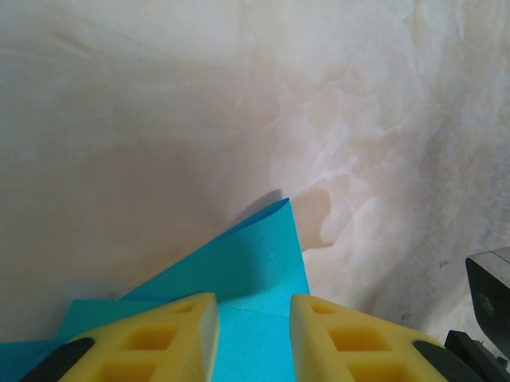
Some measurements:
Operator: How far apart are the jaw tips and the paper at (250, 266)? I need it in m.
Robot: Distance is 0.012 meters.
